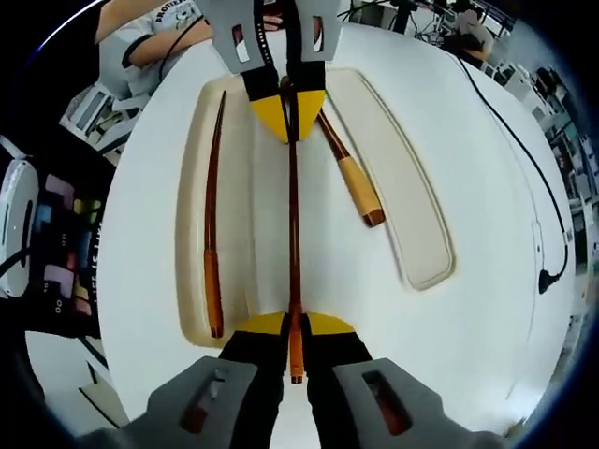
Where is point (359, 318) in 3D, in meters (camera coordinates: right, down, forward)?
(0.042, 0.064, 0.117)

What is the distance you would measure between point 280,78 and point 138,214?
0.206 m

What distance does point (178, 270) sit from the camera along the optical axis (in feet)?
0.367

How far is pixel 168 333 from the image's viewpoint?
4.60 inches

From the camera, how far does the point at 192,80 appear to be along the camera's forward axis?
19.1 centimetres

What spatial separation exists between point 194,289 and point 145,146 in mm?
174

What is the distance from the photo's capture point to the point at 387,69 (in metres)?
0.183

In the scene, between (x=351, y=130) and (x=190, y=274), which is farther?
(x=351, y=130)

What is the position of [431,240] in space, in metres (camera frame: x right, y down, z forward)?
(0.105, 0.013, 0.128)

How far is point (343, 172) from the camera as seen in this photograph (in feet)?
0.462

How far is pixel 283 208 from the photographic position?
138 mm

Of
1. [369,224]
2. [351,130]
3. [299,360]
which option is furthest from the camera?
[351,130]

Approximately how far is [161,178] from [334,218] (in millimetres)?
159

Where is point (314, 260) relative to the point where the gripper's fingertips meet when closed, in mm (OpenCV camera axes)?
(0, -31, 1)

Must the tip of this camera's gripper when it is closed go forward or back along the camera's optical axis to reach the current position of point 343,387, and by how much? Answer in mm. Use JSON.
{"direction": "back", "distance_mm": 84}

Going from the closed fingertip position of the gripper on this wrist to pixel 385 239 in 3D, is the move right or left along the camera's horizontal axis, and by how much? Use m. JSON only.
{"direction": "right", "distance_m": 0.051}

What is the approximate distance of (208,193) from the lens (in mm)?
140

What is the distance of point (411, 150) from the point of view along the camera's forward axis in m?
0.147

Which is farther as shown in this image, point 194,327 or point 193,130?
point 193,130

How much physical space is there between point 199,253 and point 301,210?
0.266 ft

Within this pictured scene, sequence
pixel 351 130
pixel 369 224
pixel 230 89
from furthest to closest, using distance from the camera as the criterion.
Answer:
pixel 230 89, pixel 351 130, pixel 369 224

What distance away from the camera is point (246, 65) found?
89 millimetres

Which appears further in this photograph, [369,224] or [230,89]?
[230,89]

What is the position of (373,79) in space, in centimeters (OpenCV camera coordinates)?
(9.2, -17.3, 17.5)

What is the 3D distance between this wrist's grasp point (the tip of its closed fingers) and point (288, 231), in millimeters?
53

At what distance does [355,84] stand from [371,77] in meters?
0.034

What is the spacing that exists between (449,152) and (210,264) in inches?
9.45
